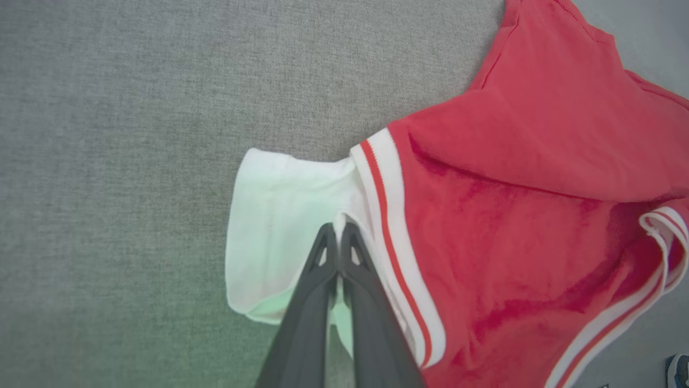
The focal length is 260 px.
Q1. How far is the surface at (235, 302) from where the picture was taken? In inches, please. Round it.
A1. Approx. 5 in.

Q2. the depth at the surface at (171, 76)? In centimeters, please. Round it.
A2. Approx. 13 cm.

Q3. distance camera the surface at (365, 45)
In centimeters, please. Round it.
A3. Approx. 16 cm.

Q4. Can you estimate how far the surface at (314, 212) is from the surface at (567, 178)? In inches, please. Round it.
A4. Approx. 6 in.

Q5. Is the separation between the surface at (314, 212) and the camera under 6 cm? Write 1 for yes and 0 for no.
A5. 0

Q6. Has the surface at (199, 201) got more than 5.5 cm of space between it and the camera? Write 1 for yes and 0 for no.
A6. 1

